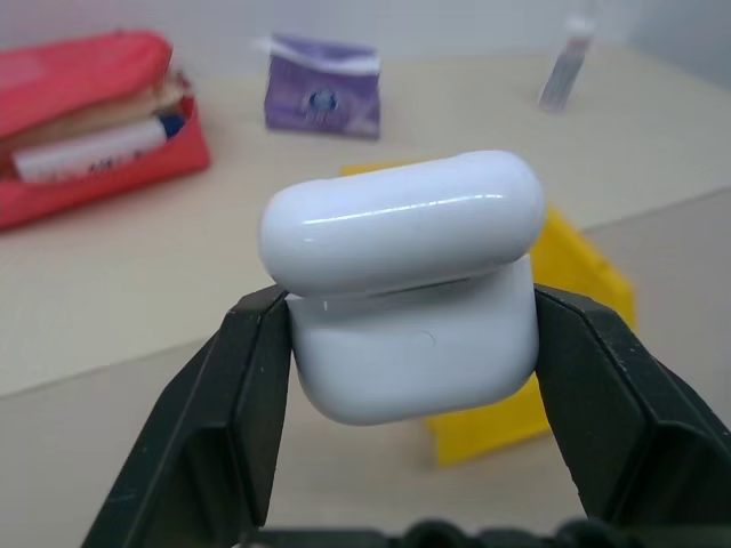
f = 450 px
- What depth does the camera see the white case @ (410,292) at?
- ~8.7 cm
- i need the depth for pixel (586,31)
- ~49.3 cm
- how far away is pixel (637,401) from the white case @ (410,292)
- ~4.1 cm
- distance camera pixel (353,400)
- ~8.8 cm
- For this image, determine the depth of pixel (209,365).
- ~7.0 cm
